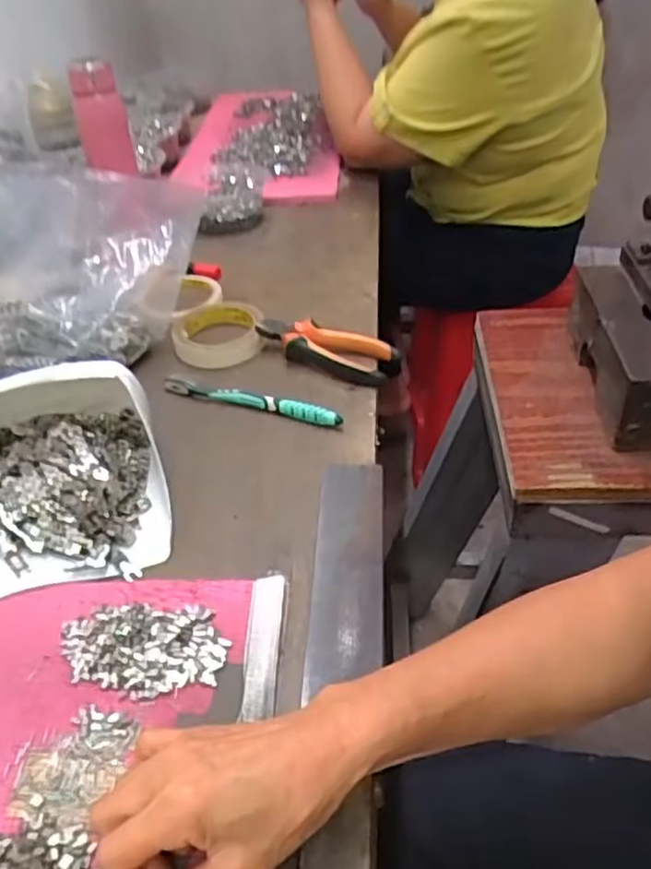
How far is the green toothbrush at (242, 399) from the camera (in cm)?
64.5
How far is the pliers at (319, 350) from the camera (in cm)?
69.2
